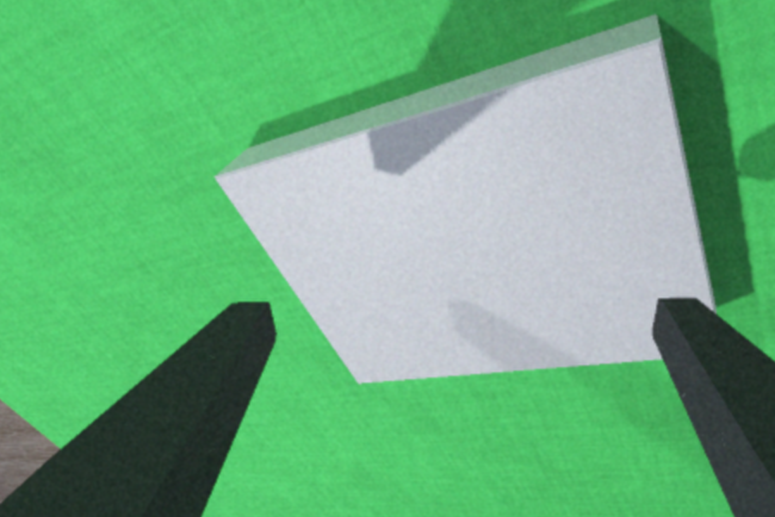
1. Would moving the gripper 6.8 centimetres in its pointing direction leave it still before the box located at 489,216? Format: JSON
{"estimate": false}
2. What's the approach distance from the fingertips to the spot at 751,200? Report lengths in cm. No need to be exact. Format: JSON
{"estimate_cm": 4}
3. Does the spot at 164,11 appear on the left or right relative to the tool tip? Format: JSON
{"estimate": "left"}
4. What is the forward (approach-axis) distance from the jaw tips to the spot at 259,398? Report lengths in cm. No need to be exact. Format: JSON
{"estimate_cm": 11}
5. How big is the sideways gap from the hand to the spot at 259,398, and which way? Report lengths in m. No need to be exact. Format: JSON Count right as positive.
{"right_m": -0.11}
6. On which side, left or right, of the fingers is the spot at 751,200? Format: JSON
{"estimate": "right"}
